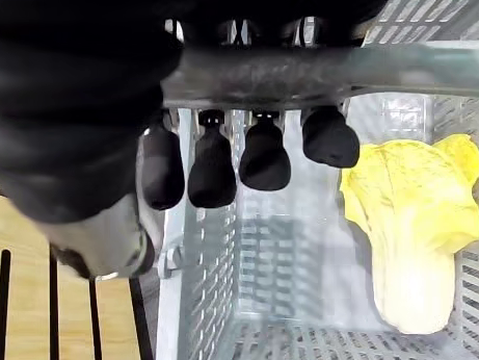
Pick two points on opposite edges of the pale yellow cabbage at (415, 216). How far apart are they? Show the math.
True size: about 17.0 cm
Edges: (408, 140), (426, 333)
Apparent size = sqrt((426 - 408)^2 + (333 - 140)^2) = 194 px
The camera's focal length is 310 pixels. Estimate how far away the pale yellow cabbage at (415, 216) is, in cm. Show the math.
Distance = focal length * true size / apparent size = 310 * 17.0 / 194 = 27.2 cm
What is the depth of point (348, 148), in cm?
11.1
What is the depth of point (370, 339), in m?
0.304
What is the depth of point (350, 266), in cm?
33.7
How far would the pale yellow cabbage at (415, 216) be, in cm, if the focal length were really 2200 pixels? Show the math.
Distance = focal length * true size / apparent size = 2200 * 17.0 / 194 = 192.8 cm
